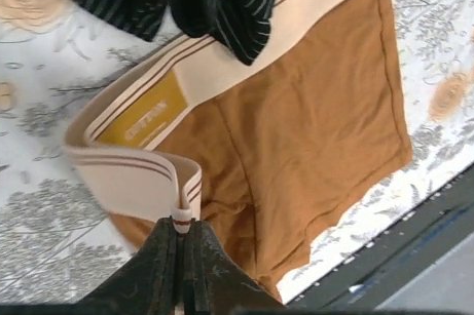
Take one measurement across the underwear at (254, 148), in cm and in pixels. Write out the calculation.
Physical size ≈ 21.5 cm
Endpoints: (126, 237), (396, 52)
Size in pixels = √((396 - 126)² + (237 - 52)²) = 327 px
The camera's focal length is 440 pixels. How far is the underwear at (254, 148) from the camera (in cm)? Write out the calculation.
Distance = focal length · physical size / size in pixels = 440 · 21.5 / 327 = 28.9 cm
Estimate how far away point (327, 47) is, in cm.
26.9
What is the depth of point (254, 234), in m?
0.315
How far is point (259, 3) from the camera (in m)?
0.202
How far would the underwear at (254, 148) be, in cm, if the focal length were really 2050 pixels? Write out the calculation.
Distance = focal length · physical size / size in pixels = 2050 · 21.5 / 327 = 134.8 cm
